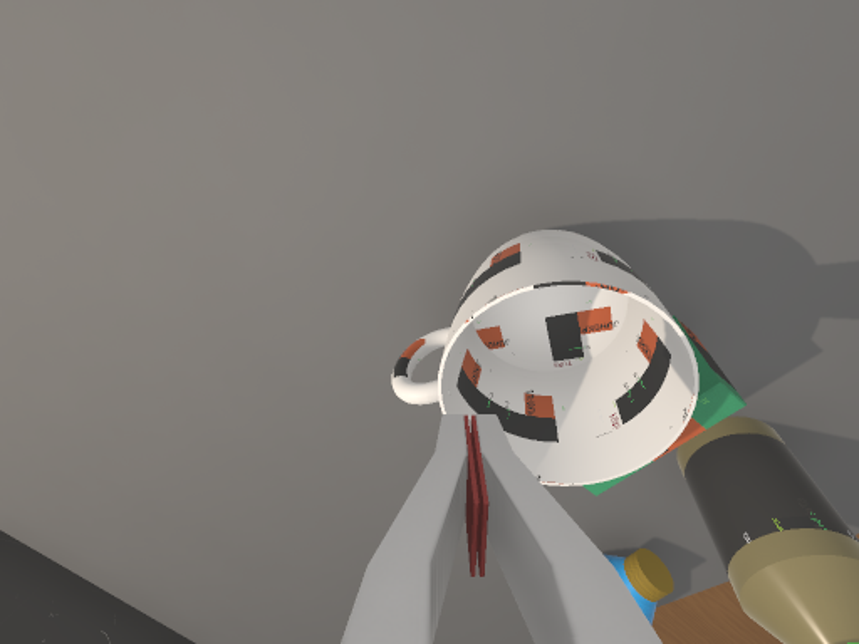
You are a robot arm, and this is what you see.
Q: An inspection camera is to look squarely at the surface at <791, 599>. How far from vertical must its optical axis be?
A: 58 degrees
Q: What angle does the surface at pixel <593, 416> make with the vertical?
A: 3 degrees
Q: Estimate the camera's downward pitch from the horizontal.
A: 61 degrees
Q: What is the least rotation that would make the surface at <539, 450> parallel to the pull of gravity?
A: 1 degree
